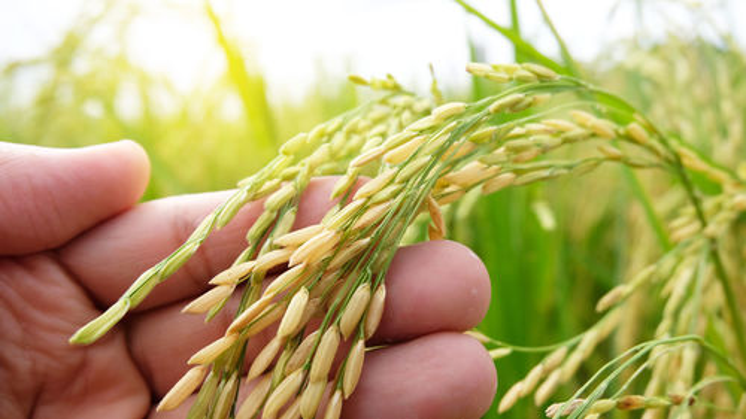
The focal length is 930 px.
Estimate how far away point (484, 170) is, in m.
0.170
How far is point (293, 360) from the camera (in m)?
0.156
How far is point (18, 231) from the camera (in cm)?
19.4
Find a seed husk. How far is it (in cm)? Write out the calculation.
Location: (352, 369)
Edges: (345, 398), (361, 340)
Span in pixels = sqrt((361 - 345)**2 + (398 - 340)**2) = 60 px
Physical span ~ 1.0 cm
Distance = focal length * physical span / span in pixels = 930 * 1.0 / 60 = 15.5 cm
